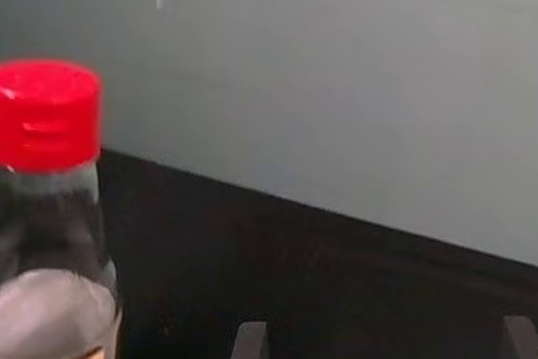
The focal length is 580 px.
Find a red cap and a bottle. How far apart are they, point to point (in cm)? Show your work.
Red cap: pixel (42, 104), depth ~ 15.4 cm
Bottle: pixel (39, 310), depth ~ 18.4 cm
Difference across the image ~ 6.7 cm
Depth difference = 18.4 - 15.4 = 3.0 cm
Total distance = sqrt(difference across the image**2 + depth difference**2) = sqrt(6.7**2 + 3.0**2) = 7.3 cm
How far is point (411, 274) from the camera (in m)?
0.400
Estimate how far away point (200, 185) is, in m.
0.437
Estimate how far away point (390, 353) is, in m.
0.335
